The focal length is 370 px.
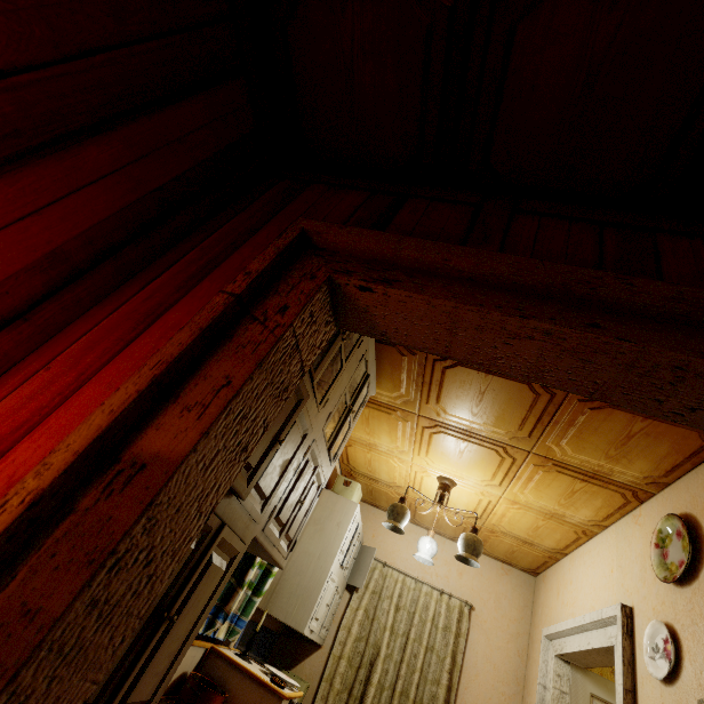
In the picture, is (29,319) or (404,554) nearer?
(29,319)

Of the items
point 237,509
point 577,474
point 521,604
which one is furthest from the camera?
point 521,604

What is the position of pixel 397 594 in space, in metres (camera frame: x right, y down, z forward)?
(0.51, 2.73, 4.11)

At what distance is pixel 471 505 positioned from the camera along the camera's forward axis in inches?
143

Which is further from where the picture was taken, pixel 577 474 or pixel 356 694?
pixel 356 694

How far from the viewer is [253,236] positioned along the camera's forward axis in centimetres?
139

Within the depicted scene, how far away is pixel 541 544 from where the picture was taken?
359cm

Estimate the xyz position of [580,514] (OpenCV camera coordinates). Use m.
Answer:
(1.82, 1.30, 2.93)

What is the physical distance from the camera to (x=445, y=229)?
1.34 meters

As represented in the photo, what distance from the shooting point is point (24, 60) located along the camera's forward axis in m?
0.85

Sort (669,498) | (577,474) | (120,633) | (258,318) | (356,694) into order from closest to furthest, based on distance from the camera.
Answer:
1. (120,633)
2. (258,318)
3. (669,498)
4. (577,474)
5. (356,694)

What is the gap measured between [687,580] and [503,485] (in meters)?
1.29

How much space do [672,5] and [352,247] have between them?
3.49ft

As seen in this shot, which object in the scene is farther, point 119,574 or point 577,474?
point 577,474

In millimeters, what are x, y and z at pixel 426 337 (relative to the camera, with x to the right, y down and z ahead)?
(227, -44, 1105)

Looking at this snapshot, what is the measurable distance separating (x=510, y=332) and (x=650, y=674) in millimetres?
2271

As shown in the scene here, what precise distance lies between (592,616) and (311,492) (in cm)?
229

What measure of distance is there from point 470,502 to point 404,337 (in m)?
3.04

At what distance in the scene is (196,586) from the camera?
1.18 meters

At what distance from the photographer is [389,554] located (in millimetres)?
4478

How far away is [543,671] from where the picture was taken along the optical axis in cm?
319

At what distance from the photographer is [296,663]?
3848 mm

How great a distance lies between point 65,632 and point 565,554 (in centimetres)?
416
